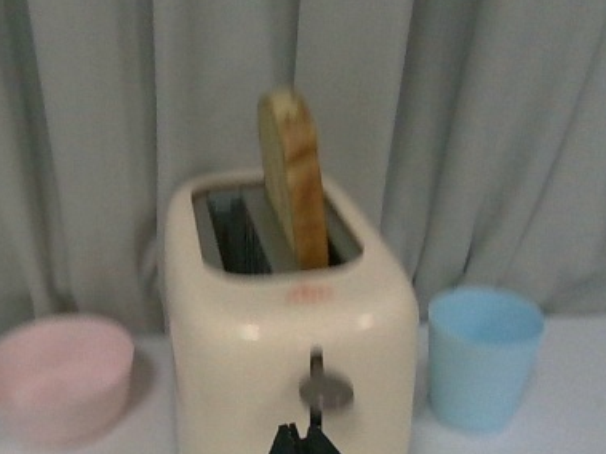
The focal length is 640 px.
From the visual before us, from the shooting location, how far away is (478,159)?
1.644 ft

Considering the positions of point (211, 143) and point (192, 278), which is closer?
point (192, 278)

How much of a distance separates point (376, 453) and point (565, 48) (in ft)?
0.981

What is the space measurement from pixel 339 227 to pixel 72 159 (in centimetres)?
20.9

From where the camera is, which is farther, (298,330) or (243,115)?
(243,115)

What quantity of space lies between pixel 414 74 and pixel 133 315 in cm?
29.9

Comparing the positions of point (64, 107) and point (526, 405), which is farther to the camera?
point (526, 405)

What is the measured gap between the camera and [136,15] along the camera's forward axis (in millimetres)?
428

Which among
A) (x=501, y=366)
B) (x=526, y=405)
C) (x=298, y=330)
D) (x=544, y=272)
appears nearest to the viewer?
(x=298, y=330)

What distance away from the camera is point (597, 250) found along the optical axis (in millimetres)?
570

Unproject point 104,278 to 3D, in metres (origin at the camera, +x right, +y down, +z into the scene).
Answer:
(-0.166, 0.043, 0.517)

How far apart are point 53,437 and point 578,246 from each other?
17.69 inches

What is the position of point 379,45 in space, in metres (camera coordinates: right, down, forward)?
(0.048, -0.117, 0.437)

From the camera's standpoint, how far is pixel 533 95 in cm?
47.7

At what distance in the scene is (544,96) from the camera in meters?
0.479

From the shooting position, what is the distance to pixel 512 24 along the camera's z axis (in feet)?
1.469

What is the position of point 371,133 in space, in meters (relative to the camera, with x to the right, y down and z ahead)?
(0.046, -0.064, 0.466)

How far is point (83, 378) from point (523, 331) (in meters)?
0.346

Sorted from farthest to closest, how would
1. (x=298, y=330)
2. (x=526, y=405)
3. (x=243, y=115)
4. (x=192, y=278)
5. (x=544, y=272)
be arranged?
1. (x=544, y=272)
2. (x=526, y=405)
3. (x=243, y=115)
4. (x=192, y=278)
5. (x=298, y=330)

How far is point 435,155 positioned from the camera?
509mm

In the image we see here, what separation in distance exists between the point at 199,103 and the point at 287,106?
125 mm

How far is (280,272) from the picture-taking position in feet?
1.131

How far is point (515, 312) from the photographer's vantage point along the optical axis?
0.479 m
